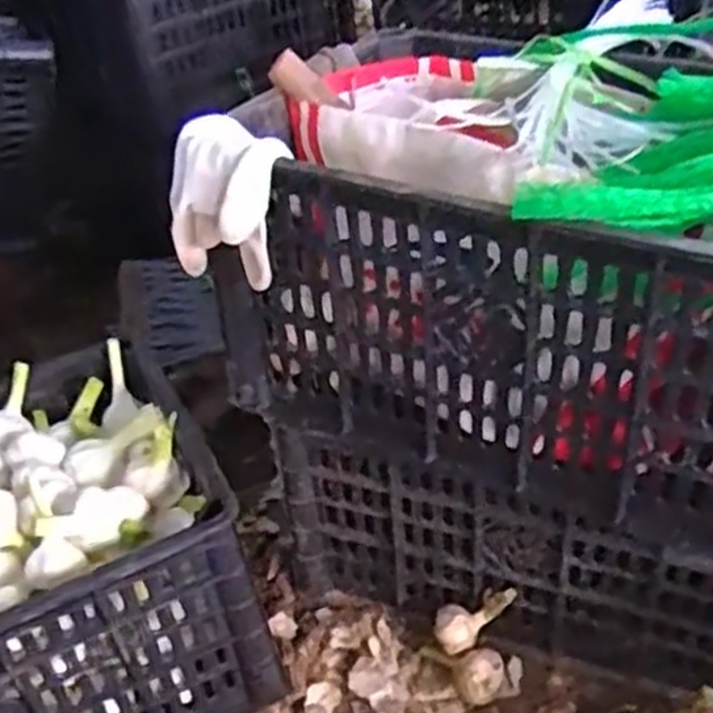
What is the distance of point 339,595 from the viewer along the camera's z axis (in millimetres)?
839

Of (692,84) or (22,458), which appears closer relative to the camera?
(692,84)

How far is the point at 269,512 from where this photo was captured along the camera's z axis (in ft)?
3.182

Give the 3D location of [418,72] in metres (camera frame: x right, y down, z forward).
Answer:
(0.051, -0.230, 0.729)

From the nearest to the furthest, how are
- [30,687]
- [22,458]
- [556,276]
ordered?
[556,276], [30,687], [22,458]

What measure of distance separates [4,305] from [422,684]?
84.1 centimetres

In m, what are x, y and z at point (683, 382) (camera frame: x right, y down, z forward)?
(0.193, 0.015, 0.517)

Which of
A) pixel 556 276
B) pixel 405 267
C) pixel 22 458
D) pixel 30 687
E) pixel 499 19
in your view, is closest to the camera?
pixel 556 276

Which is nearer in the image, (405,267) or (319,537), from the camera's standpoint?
(405,267)

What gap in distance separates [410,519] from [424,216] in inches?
11.94

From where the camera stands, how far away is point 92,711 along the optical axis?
0.688 metres

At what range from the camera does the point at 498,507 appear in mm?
691

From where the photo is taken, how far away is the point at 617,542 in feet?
2.178

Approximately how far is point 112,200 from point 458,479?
756 mm

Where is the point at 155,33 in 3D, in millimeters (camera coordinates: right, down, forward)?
(-256, -412, 1164)

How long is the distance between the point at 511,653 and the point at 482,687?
5.0cm

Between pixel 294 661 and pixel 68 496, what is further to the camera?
pixel 294 661

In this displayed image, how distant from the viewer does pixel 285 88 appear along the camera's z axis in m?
0.688

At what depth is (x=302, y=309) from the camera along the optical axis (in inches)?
25.85

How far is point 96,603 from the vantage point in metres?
0.634

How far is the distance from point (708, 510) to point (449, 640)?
0.291 metres

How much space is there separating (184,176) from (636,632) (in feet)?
1.642

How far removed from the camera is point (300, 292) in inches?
25.69
